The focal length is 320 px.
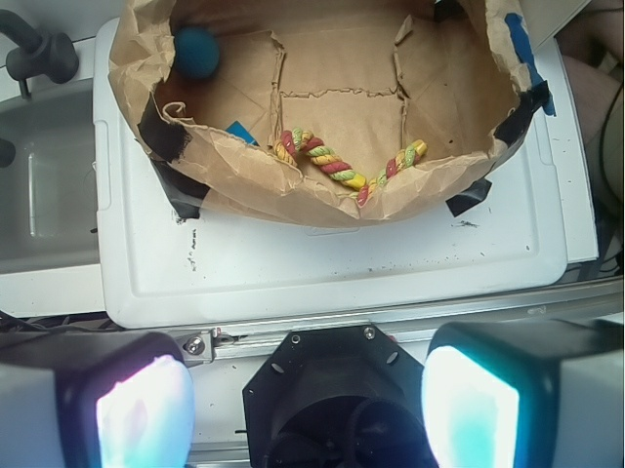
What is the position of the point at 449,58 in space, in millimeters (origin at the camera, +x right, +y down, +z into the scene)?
(136, -160, 274)

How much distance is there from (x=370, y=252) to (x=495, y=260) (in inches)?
4.18

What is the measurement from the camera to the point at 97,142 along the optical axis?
28.0 centimetres

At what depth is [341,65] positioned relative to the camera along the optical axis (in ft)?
0.917

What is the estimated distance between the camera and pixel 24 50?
26.4cm

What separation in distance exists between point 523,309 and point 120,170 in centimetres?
36.8

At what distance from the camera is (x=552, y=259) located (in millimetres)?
262

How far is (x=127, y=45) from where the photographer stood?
18.0 cm

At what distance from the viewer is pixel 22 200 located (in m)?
0.302

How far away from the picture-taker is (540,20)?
249mm

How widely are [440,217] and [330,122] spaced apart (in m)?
0.124

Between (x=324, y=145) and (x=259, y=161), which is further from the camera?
(x=324, y=145)

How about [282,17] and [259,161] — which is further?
[282,17]

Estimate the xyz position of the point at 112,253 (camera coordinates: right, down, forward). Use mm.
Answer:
(-159, 13, 273)

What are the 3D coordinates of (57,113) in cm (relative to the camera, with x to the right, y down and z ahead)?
(-24.0, -12.6, 30.3)

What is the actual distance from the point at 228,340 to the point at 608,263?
344 mm

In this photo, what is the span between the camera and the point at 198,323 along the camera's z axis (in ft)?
0.878

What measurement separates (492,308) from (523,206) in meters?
0.092

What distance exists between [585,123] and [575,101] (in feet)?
0.074

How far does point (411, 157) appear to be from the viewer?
251mm
